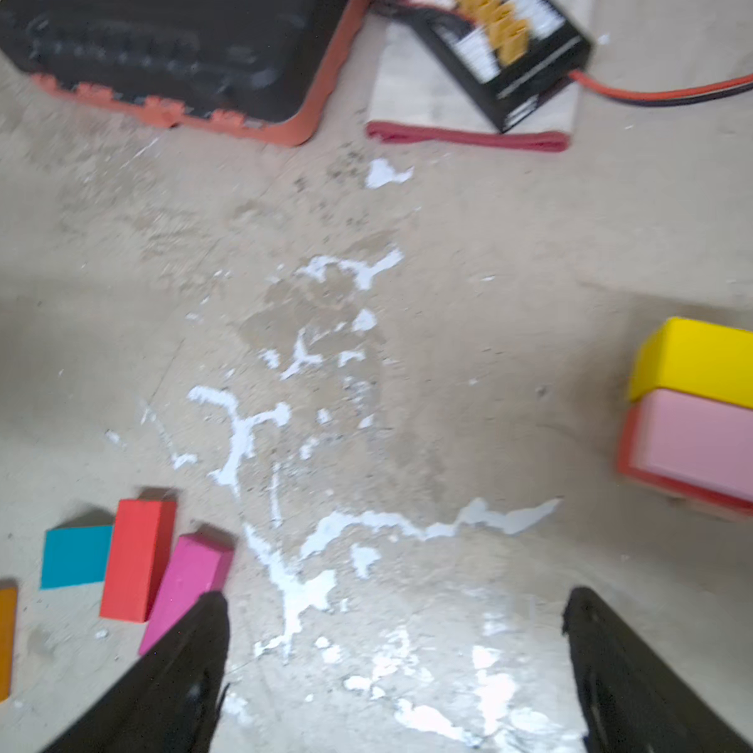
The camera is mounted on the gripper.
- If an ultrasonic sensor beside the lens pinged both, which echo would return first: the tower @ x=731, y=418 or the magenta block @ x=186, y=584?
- The tower
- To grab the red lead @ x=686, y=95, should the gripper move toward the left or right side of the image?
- Right
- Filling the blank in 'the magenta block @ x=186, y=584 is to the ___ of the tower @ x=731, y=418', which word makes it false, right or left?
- Right
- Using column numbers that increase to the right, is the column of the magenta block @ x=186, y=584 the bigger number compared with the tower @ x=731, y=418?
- No
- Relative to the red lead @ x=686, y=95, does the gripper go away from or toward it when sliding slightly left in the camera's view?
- Away from
